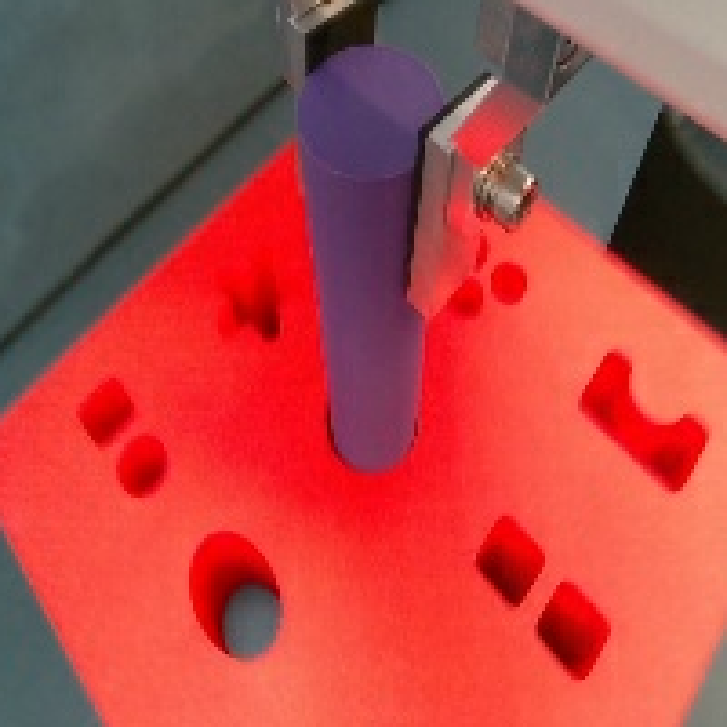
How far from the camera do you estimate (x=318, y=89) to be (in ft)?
0.40

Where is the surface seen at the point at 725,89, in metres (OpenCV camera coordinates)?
(0.036, -0.020, 0.056)

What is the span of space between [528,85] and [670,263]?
0.22m

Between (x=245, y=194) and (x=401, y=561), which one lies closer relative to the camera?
(x=401, y=561)

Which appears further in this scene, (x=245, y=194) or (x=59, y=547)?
(x=245, y=194)

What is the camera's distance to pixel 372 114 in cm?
12.0

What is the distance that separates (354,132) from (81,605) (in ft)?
0.51

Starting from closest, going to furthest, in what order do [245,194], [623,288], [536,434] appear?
[536,434]
[623,288]
[245,194]

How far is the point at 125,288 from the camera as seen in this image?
307 mm

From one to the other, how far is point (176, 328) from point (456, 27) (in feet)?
0.88

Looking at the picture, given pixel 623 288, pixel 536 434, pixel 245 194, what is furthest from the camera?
pixel 245 194

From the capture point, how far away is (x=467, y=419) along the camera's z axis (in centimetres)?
21.8

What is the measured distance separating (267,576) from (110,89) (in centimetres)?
22.2

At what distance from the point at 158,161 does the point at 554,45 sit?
28.1cm

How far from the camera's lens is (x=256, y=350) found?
232mm

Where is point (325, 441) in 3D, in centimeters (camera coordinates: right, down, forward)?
(-1.4, 2.2, 21.5)

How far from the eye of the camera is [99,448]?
21.6 cm

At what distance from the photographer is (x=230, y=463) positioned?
21.3cm

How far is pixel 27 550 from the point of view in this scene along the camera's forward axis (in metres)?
0.20

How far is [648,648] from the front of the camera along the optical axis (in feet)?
0.61

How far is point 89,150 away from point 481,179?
270 mm

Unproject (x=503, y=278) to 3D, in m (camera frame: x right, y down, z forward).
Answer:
(0.061, -0.028, 0.251)
